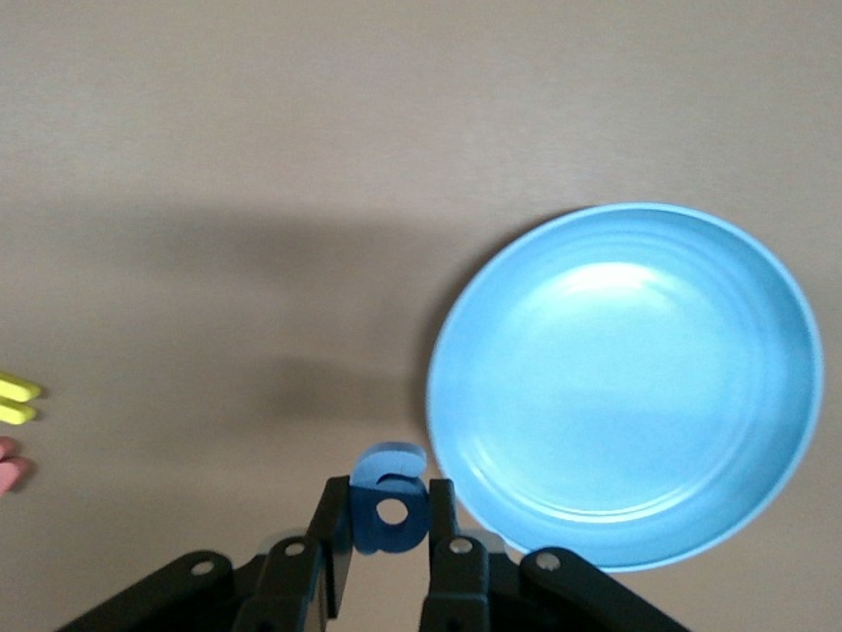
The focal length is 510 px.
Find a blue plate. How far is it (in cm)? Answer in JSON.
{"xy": [624, 382], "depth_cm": 27.4}
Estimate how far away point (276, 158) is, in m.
0.256
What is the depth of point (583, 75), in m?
0.247
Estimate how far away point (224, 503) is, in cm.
29.6
